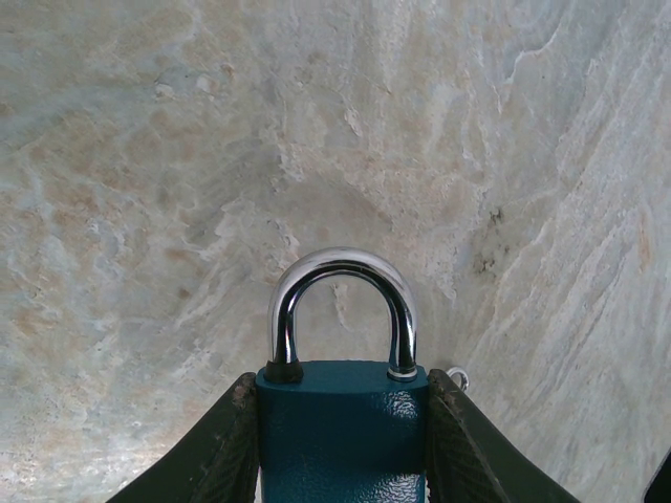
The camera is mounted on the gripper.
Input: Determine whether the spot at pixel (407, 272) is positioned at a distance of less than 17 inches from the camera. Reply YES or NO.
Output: YES
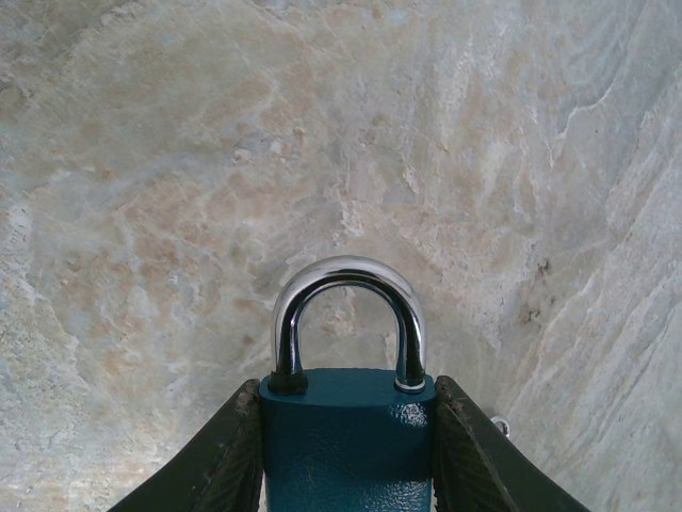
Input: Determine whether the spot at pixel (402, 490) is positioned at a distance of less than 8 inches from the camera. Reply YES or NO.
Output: YES
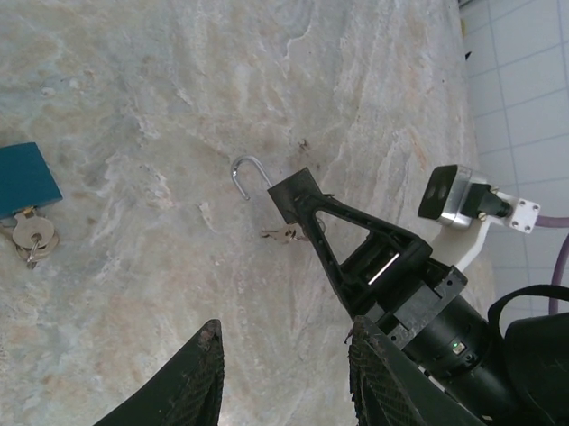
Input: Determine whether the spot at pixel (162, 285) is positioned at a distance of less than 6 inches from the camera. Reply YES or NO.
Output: NO
